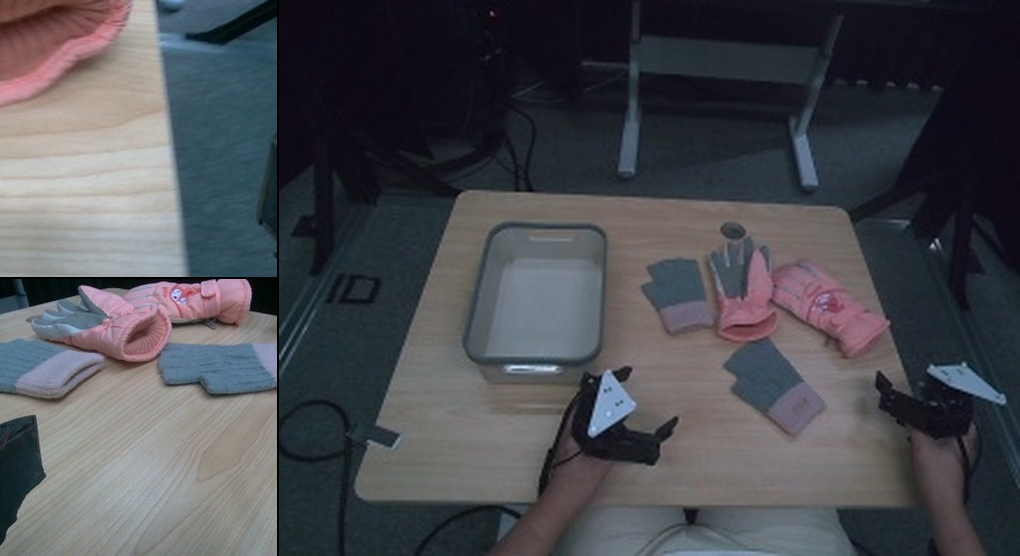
1. Checking: how far is the spot at pixel (x=36, y=63) from my camera right now? Give it in metres. Number only.
0.163
2. So how far away from us is the pink padded glove at (x=4, y=12) in this picture? Give it in metres. Number only.
0.134
3. How far away from the viewer does the spot at pixel (x=42, y=195) sit? Give it in metres. Number only.
0.137
